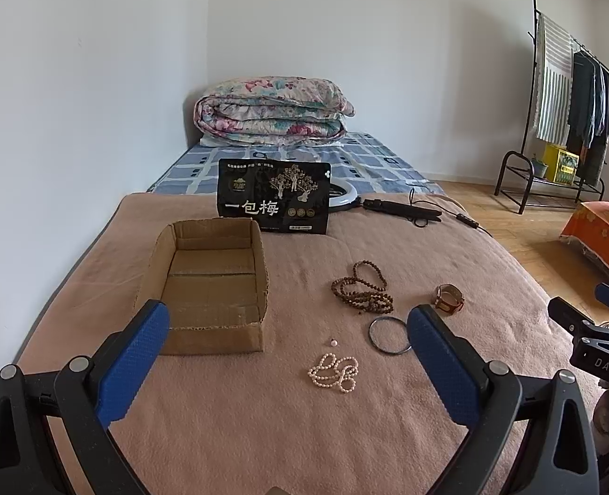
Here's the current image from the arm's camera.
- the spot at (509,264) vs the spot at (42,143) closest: The spot at (42,143).
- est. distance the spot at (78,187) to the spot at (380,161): 1.138 metres.
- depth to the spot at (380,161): 1.213 metres.
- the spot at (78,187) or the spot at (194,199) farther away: The spot at (194,199).
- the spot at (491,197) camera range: 1.813 metres.
